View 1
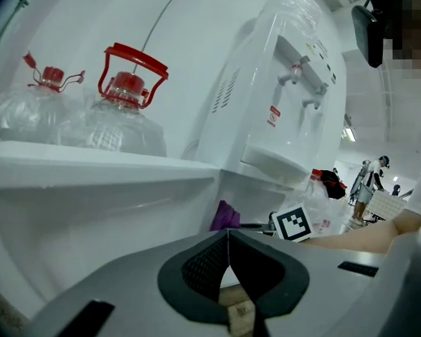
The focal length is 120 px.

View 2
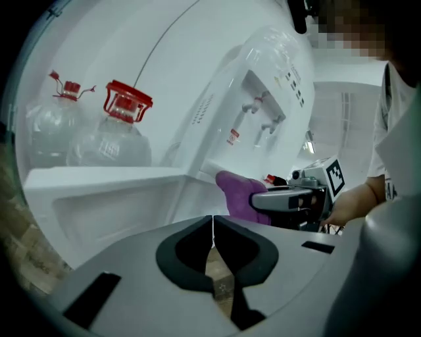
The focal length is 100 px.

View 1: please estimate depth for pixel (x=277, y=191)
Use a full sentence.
The distance between the lens and pixel (x=277, y=191) is 12.9 inches.
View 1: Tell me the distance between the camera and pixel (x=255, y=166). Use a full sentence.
From the lens, pixel (x=255, y=166) is about 8.7 inches away.
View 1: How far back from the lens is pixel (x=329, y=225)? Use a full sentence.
Judging by eye, pixel (x=329, y=225) is 22.8 inches from the camera.
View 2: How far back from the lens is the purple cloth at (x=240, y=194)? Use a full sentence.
The purple cloth at (x=240, y=194) has a depth from the camera of 6.0 inches.
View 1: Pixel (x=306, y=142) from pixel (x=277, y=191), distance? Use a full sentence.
Pixel (x=277, y=191) lies at a distance from pixel (x=306, y=142) of about 6.8 inches.
